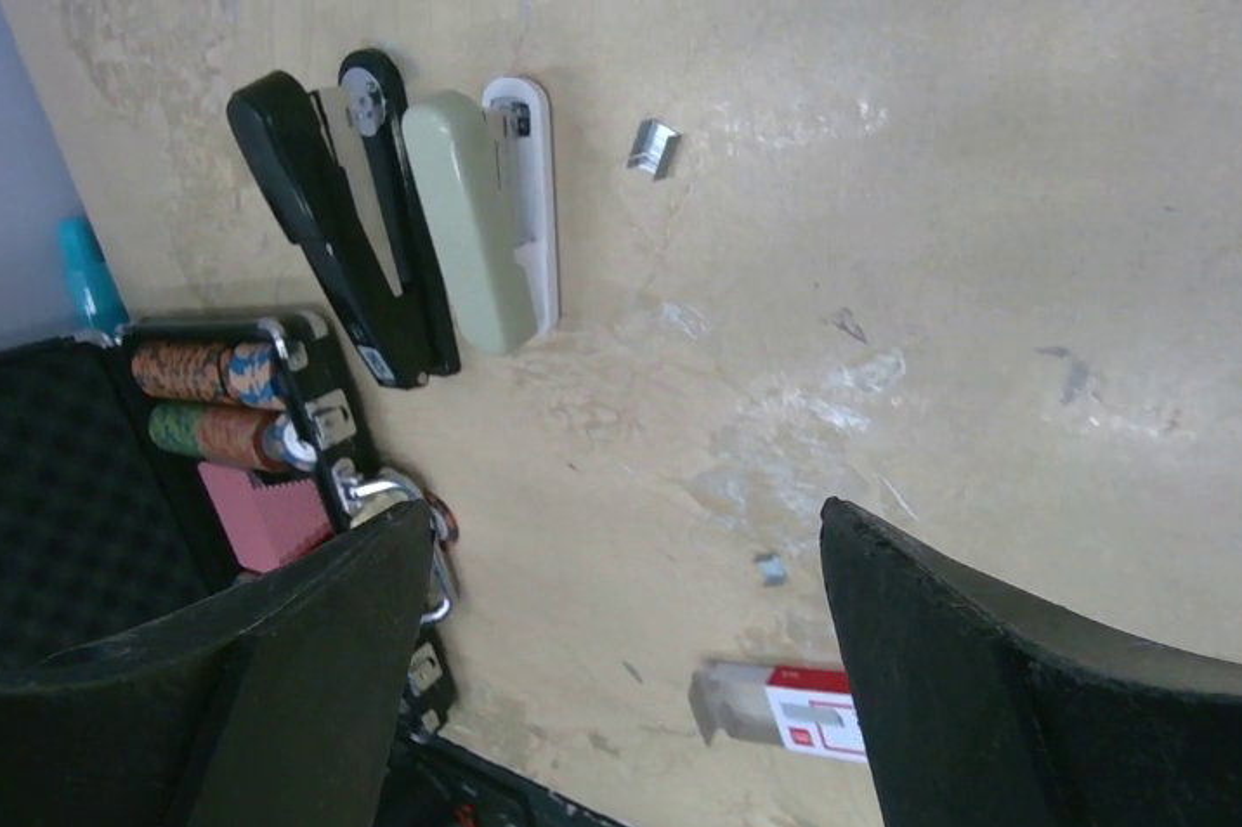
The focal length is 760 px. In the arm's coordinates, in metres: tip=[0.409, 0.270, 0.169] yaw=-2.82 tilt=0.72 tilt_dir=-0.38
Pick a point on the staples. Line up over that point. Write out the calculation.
Staples: pixel (651, 149)
Spot straight below the gripper: (863, 366)
Offset right in the image ≈ -0.083 m
Offset up in the image ≈ 0.072 m
Image right, in the arm's axes = (cos(yaw), sin(yaw)) = (cos(-2.82), sin(-2.82)) = (-0.949, -0.316)
Image up, in the arm's axes = (-sin(yaw), cos(yaw)) = (0.316, -0.949)
Move = offset right · image right + offset up · image up = -0.083 · (-0.949, -0.316) + 0.072 · (0.316, -0.949) = (0.102, -0.042) m
New position = tip + move = (0.409, 0.270) + (0.102, -0.042) = (0.511, 0.228) m
Distance to move = √(0.102² + (-0.042)²) = 0.110 m
Lined up before the move (within 0.02 m)? 0.110 ≥ 0.02, so no
